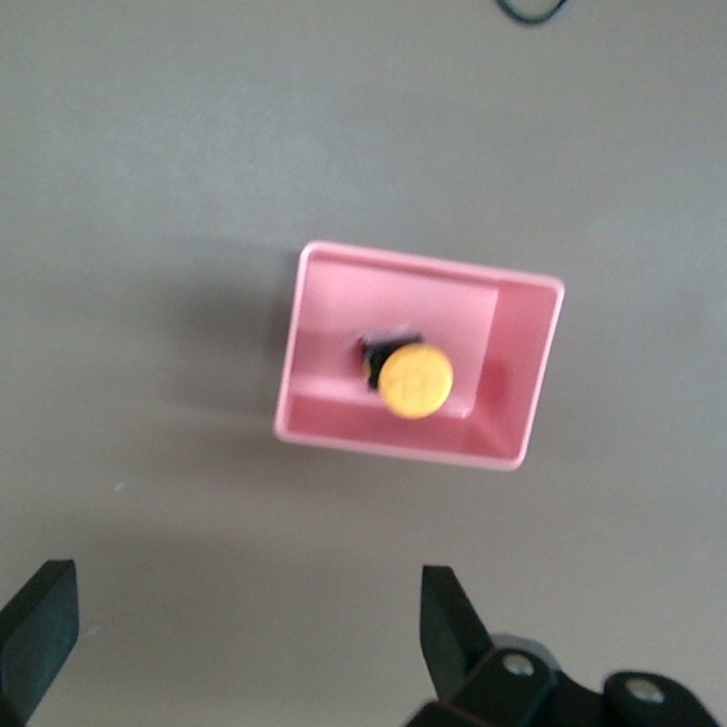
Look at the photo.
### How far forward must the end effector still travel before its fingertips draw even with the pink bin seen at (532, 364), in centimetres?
The pink bin seen at (532, 364) is 17.6 centimetres ahead.

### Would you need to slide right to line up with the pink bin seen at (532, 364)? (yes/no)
yes

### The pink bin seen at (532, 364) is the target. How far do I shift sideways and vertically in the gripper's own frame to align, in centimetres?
To center the pink bin seen at (532, 364) on the tool axis, the gripper moves 15.0 centimetres to the right and 4.0 centimetres up.

